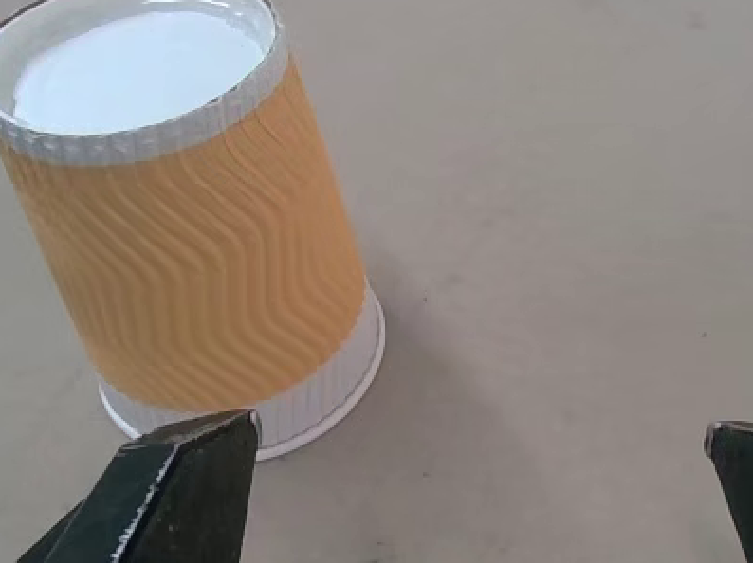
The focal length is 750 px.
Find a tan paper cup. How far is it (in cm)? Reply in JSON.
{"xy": [145, 101], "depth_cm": 12.9}
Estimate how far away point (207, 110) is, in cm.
12.7
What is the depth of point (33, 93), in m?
0.132
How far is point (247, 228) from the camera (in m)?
0.143
